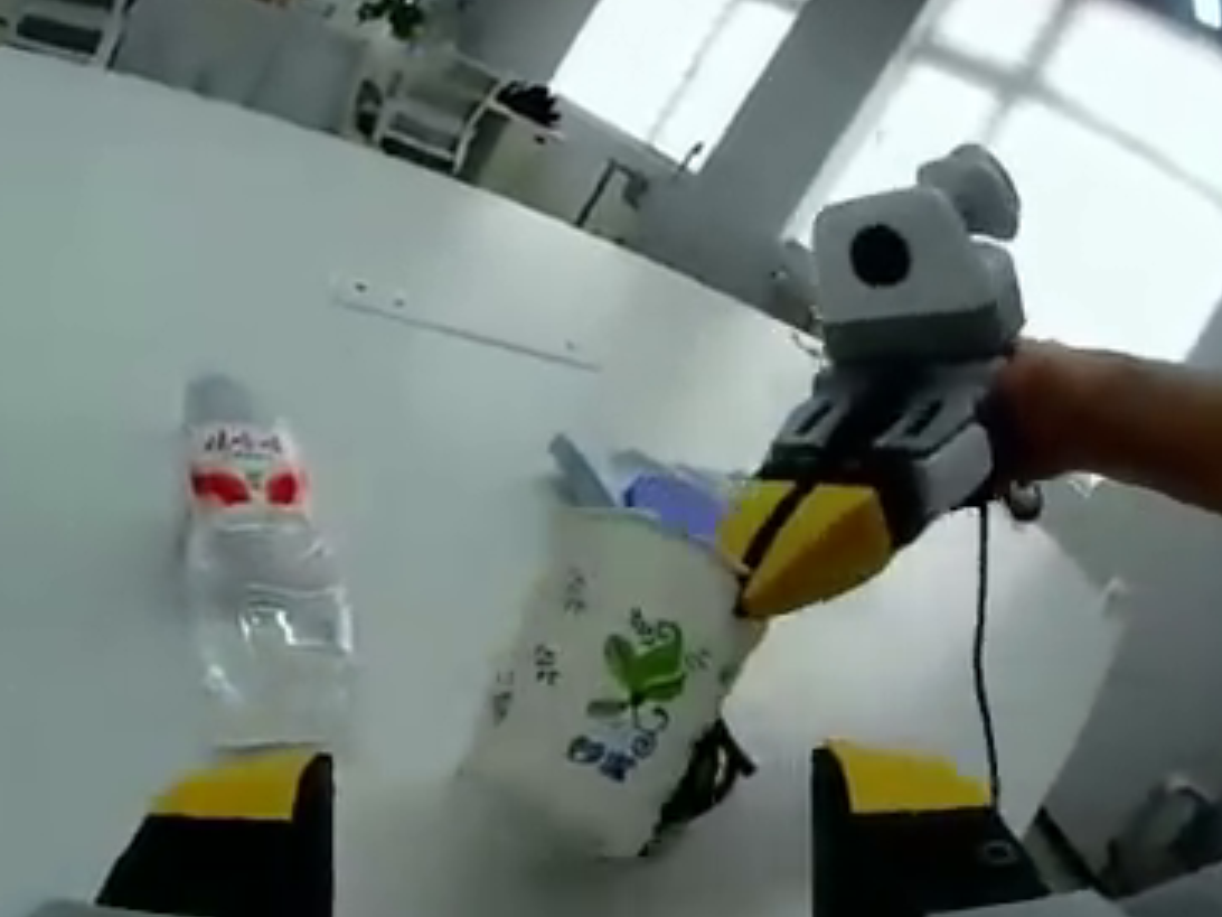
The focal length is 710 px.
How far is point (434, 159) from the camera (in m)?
3.25
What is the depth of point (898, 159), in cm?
260.3
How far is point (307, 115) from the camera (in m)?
1.05
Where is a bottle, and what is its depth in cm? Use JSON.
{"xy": [260, 569], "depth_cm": 21.8}
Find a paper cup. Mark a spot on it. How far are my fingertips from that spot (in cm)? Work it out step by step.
Where the fingertips would meet: pixel (559, 719), depth ≈ 12.4 cm
Paper cup: pixel (632, 646), depth ≈ 17.0 cm
Ahead = object depth - fingertip depth = 17.0 - 12.4 = 4.6 cm
Right of the fingertips ≈ 1.7 cm
Down from the fingertips ≈ -0.1 cm
Total distance = sqrt(ahead^2 + right^2 + down^2) = sqrt(4.6^2 + 1.7^2 + (-0.1)^2) = 4.9 cm
